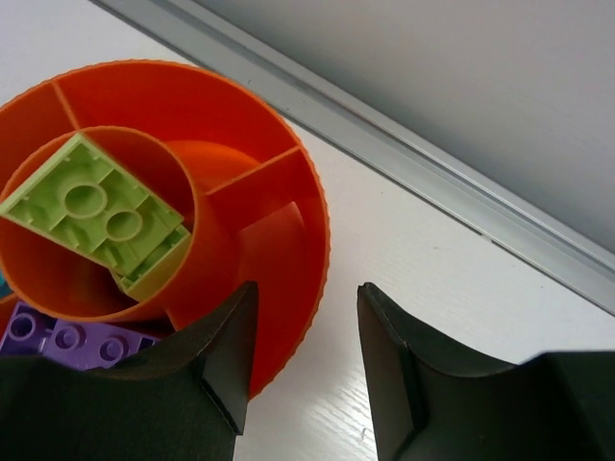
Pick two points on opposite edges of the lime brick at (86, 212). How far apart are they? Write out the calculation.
Actual span ~ 4.2 cm
Edge pixels: (37, 171), (144, 260)
Span in the image = sqrt((144 - 37)**2 + (260 - 171)**2) = 139 px
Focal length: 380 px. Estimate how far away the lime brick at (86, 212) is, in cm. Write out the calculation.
Distance = focal length * actual span / span in the image = 380 * 4.2 / 139 = 11.5 cm
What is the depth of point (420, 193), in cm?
25.9
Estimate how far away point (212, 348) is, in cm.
8.3
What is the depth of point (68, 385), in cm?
3.8
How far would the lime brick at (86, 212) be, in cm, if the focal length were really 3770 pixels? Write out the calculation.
Distance = focal length * actual span / span in the image = 3770 * 4.2 / 139 = 113.9 cm
